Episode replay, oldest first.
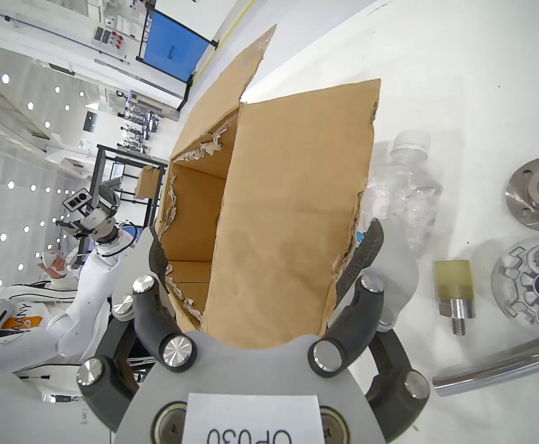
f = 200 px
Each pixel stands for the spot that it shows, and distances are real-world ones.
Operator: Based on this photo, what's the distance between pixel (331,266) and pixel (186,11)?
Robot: around 3.901 m
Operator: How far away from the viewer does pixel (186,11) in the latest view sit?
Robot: around 2.600 m
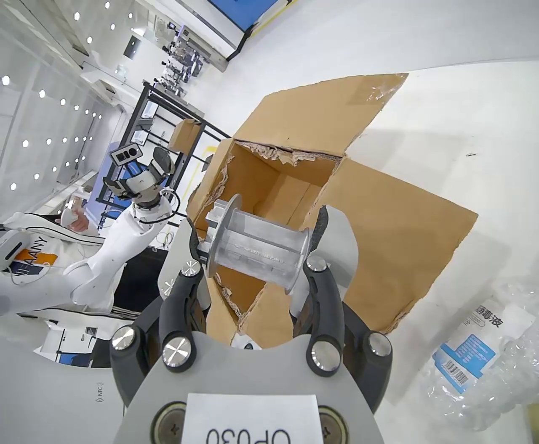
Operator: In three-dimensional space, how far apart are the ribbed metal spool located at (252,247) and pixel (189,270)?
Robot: around 0.033 m
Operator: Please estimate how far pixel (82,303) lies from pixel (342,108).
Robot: around 0.780 m
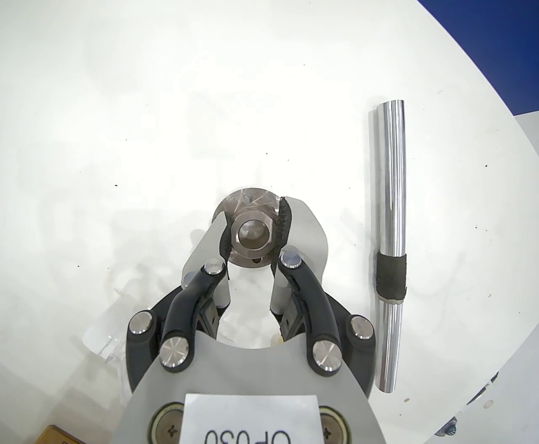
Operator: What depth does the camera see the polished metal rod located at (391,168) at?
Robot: around 0.132 m
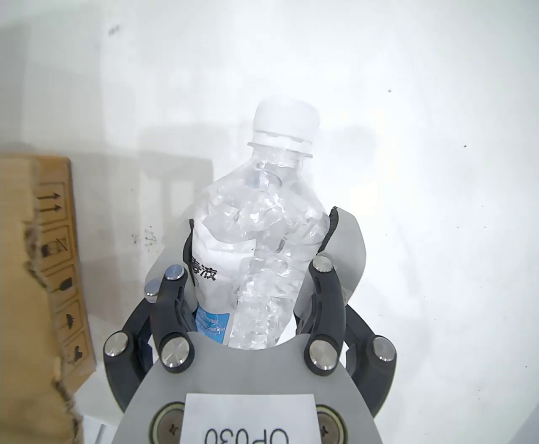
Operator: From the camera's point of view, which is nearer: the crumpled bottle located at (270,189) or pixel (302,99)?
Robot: the crumpled bottle located at (270,189)
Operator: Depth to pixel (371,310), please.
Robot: around 0.158 m
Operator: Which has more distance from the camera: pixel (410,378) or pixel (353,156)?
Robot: pixel (410,378)
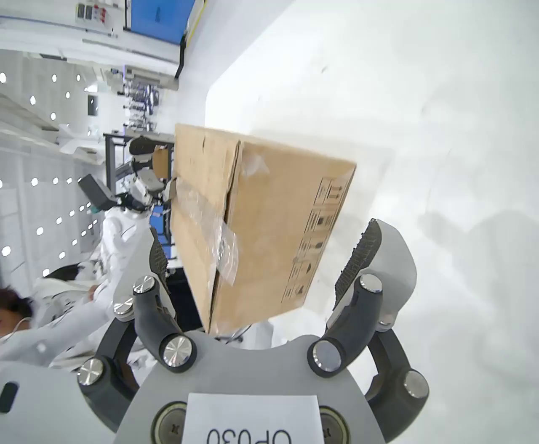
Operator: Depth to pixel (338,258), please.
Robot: around 0.272 m
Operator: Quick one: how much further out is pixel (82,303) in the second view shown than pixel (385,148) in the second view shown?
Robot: around 0.232 m
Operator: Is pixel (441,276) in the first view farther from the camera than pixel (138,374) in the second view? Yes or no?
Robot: yes
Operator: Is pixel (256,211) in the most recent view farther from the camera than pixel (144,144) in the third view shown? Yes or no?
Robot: yes
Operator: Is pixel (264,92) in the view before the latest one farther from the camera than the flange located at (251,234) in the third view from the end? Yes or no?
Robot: yes
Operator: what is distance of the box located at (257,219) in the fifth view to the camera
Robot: around 0.207 m
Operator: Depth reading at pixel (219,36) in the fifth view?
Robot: around 2.234 m
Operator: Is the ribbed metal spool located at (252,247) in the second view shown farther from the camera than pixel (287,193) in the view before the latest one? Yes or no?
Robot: yes
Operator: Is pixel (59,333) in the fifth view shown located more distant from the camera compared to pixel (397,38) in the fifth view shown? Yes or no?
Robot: yes
